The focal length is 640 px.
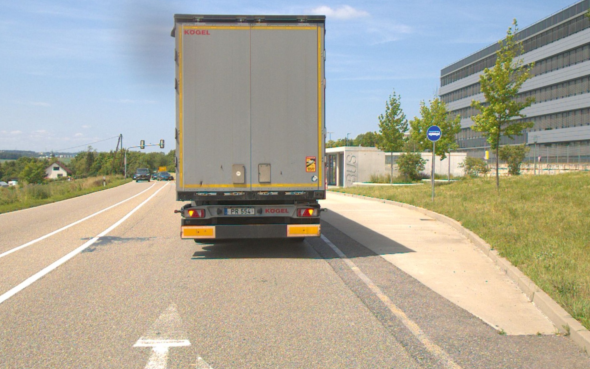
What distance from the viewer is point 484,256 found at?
37.5ft

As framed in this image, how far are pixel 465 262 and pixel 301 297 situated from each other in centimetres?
406

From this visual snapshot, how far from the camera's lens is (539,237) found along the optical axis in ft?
38.6

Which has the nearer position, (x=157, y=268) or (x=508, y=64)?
(x=157, y=268)

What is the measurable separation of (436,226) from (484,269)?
777 cm

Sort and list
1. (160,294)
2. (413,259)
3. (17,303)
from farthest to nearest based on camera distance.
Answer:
(413,259) > (160,294) > (17,303)

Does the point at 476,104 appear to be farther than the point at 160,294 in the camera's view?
Yes

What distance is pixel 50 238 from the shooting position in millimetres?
14223

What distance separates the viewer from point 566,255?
30.2ft

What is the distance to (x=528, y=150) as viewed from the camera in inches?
1776

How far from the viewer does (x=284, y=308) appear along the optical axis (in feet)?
23.2

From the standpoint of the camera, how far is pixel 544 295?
7.36 metres

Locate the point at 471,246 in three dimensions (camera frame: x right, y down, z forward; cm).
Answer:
(354, 119, 1290)

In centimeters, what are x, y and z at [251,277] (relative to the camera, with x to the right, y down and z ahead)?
(-63, 127, 913)

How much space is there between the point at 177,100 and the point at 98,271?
2.78 m

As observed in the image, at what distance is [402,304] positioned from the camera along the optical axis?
743 cm

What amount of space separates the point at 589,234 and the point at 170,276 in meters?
7.59

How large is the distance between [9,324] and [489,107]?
23.4 metres

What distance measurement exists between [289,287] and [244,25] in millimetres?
4370

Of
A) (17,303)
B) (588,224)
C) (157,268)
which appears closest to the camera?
(17,303)

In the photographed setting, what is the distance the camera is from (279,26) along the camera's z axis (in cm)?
1048

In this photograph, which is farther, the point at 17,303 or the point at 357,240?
the point at 357,240

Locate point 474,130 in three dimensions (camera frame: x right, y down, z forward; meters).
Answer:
(7.47, -2.14, 26.71)
